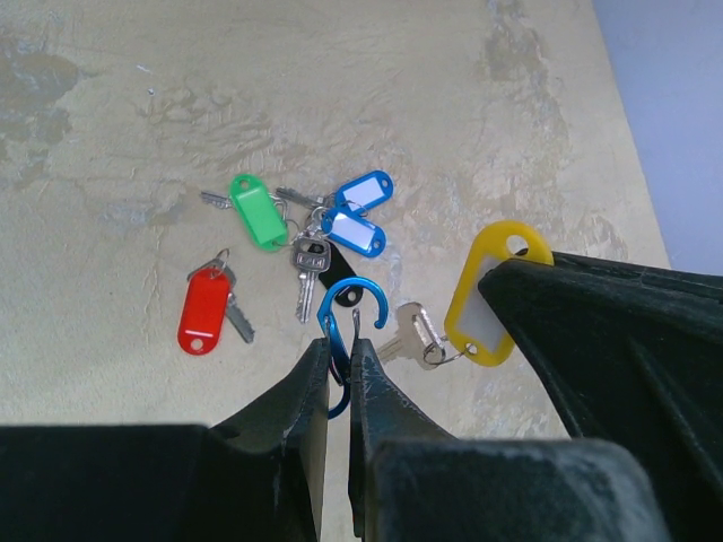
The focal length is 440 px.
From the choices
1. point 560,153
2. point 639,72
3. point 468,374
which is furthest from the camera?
point 639,72

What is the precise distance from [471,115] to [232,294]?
0.788ft

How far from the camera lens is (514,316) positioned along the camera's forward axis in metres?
0.110

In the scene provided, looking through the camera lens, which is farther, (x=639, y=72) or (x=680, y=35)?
(x=639, y=72)

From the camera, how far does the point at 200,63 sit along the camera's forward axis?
256mm

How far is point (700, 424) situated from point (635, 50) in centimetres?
51.6

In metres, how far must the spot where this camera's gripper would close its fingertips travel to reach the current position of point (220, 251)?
0.132

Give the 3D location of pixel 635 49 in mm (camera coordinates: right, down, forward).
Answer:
(286, -241, 463)

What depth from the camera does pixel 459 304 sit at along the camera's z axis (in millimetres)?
127

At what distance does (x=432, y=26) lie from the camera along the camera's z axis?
34.5cm

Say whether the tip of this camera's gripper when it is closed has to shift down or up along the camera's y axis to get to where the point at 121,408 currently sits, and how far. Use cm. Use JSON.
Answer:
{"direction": "down", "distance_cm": 4.4}

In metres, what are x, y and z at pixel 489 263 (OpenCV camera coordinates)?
(0.033, -0.003, 0.117)

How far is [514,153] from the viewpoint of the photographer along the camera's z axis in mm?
379

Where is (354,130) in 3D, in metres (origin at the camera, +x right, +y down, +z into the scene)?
(-0.009, -0.100, 0.304)

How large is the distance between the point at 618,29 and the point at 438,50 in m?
0.260

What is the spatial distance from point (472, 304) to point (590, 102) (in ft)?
1.356

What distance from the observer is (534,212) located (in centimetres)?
38.5

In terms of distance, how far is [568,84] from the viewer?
0.425 meters

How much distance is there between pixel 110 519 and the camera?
29mm

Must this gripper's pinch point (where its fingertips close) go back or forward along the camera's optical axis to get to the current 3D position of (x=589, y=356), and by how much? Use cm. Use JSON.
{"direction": "back", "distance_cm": 4.9}

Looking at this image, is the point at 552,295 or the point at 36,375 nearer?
the point at 552,295

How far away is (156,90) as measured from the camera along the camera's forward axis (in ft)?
0.799

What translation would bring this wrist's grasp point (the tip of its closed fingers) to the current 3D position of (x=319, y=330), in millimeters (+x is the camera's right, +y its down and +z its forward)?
(-22, 10, 131)

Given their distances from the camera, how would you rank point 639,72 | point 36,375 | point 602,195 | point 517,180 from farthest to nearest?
point 639,72 > point 602,195 > point 517,180 > point 36,375

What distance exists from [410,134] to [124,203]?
0.198m

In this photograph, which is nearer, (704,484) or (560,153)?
(704,484)

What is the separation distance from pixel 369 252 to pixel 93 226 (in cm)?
16.1
